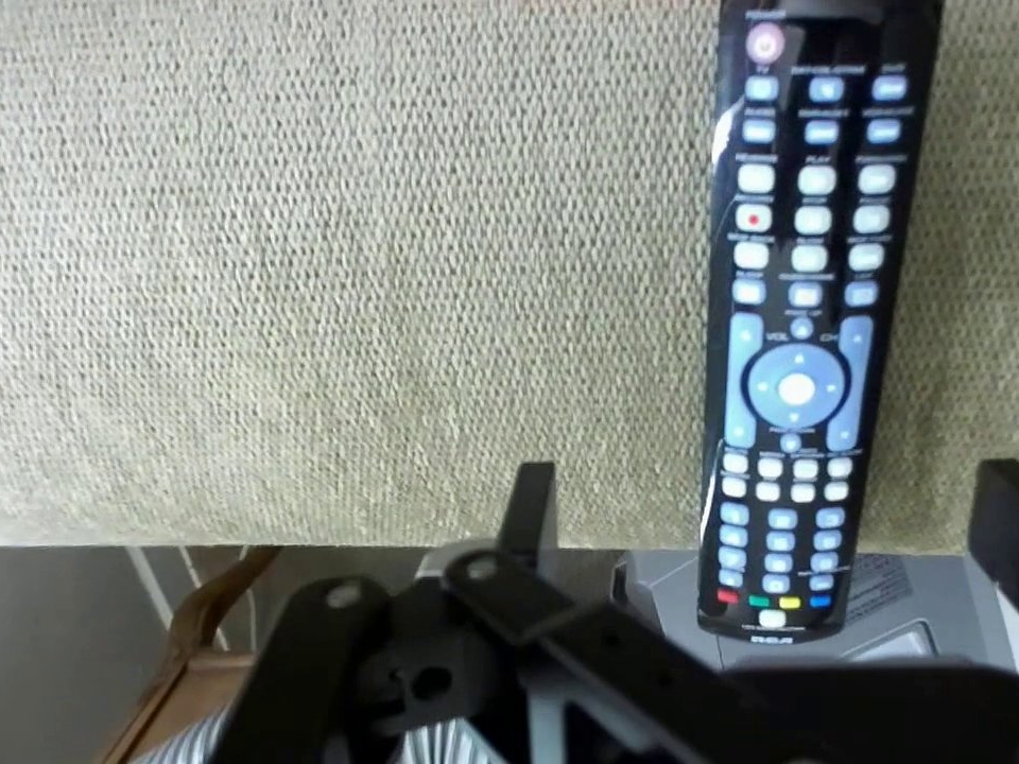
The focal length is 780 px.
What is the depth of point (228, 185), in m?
0.227
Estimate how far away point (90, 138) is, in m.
0.229
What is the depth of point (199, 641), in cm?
105.6
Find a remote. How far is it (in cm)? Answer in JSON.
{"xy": [826, 59], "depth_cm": 16.3}
